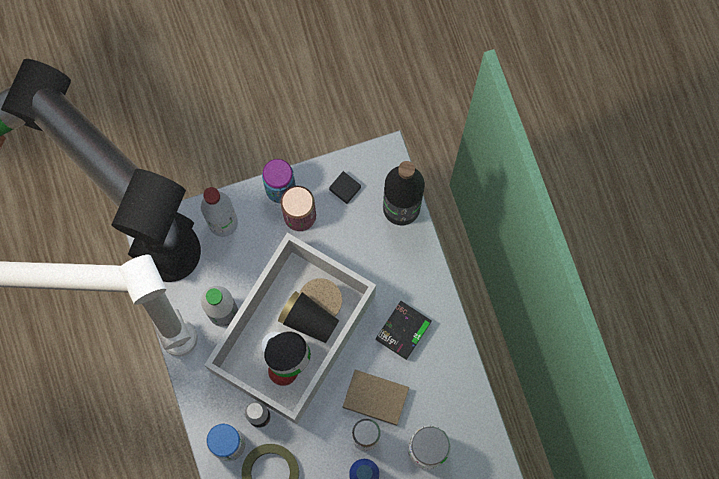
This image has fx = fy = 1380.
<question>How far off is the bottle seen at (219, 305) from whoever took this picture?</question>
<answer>2.60 meters</answer>
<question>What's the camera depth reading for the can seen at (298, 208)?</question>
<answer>2.68 meters</answer>
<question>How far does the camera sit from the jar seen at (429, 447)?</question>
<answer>2.59 meters</answer>
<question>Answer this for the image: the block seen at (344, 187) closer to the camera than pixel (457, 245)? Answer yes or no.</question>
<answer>yes</answer>
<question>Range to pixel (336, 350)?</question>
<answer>2.63 meters</answer>
